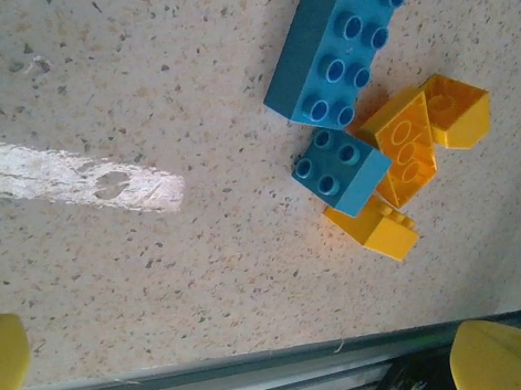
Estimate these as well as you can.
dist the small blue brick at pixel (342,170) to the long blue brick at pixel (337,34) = 2.4 in
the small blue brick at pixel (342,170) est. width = 1.4 in
